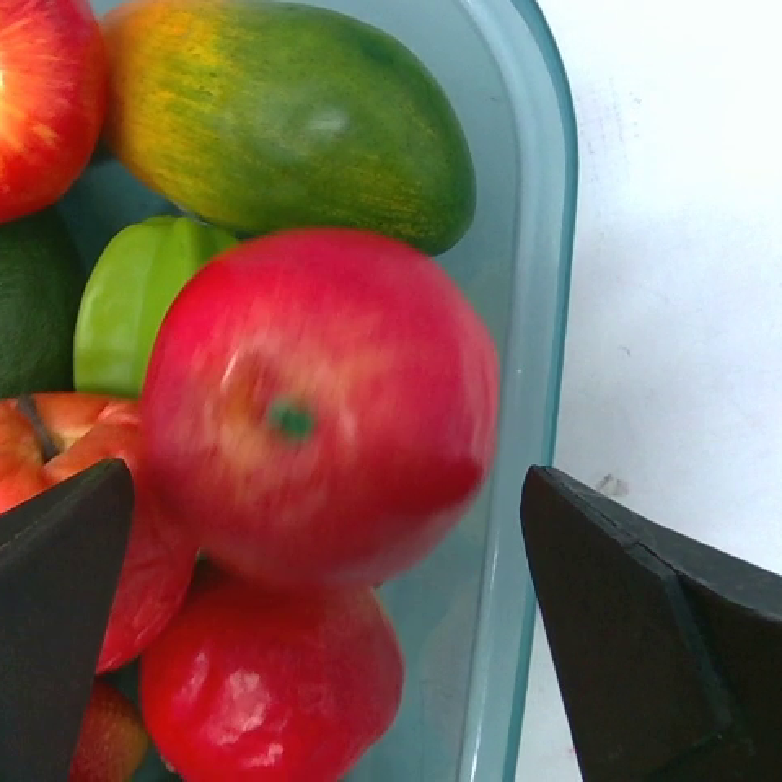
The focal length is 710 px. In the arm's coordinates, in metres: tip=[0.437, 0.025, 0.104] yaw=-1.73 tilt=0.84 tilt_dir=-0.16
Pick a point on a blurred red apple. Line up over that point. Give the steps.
Blurred red apple: pixel (321, 399)
Going straight down, the gripper lands at: (324, 476)
Offset right in the image: about 0.000 m
Offset up in the image: about 0.017 m
Image right, in the arm's axes = (cos(yaw), sin(yaw)) = (cos(-1.73), sin(-1.73)) = (-0.159, -0.987)
Image up, in the arm's axes = (-sin(yaw), cos(yaw)) = (0.987, -0.159)
Move = offset right * image right + offset up * image up = 0.000 * (-0.159, -0.987) + 0.017 * (0.987, -0.159) = (0.017, -0.003) m
Target = tip + move = (0.437, 0.025) + (0.017, -0.003) = (0.454, 0.022) m
Length of the move = sqrt(0.017^2 + (-0.003)^2) = 0.017 m
Lined up before moving (within 0.02 m)? 0.017 < 0.02, so yes
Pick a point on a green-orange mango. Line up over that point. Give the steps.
Green-orange mango: pixel (289, 114)
Going straight down, the gripper lands at: (324, 476)
Offset right in the image: about -0.008 m
Offset up in the image: about 0.083 m
Image right, in the arm's axes = (cos(yaw), sin(yaw)) = (cos(-1.73), sin(-1.73)) = (-0.159, -0.987)
Image up, in the arm's axes = (-sin(yaw), cos(yaw)) = (0.987, -0.159)
Move = offset right * image right + offset up * image up = -0.008 * (-0.159, -0.987) + 0.083 * (0.987, -0.159) = (0.083, -0.005) m
Target = tip + move = (0.437, 0.025) + (0.083, -0.005) = (0.520, 0.020) m
Length of the move = sqrt(0.083^2 + (-0.005)^2) = 0.083 m
Lined up before moving (within 0.02 m)? 0.083 >= 0.02, so no
